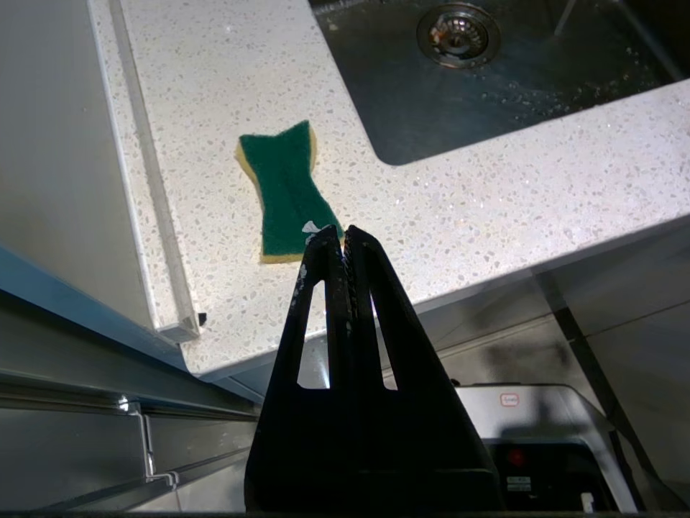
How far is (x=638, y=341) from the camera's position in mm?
917

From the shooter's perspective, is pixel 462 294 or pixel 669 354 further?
pixel 669 354

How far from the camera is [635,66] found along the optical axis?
676mm

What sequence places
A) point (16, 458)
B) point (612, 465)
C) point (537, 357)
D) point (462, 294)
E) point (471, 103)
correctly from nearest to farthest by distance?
point (16, 458)
point (462, 294)
point (471, 103)
point (612, 465)
point (537, 357)

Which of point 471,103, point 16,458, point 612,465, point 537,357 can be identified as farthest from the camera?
point 537,357

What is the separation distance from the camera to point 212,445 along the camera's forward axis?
47.8 cm

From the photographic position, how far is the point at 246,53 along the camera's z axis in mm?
378

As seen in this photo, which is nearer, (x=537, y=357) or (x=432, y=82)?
(x=432, y=82)

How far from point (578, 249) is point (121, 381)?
305mm

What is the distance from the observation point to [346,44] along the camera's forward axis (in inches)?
26.29

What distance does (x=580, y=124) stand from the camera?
0.362 m

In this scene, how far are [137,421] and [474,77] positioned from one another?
0.598 metres

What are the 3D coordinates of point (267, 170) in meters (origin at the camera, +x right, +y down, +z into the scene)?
(-0.057, -0.064, 0.332)

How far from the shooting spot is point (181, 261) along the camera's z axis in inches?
12.18

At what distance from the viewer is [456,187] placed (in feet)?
1.113

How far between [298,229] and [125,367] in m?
0.141

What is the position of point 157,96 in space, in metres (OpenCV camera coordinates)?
(-0.150, -0.129, 0.360)

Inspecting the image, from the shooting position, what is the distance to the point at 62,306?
0.179m

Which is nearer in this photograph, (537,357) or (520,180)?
(520,180)

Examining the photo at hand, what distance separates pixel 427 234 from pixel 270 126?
0.143 m

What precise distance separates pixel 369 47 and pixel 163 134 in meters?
0.418

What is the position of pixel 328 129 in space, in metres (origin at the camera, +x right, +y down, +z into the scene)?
(-0.014, -0.097, 0.353)

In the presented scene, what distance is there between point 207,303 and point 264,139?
12.9 cm
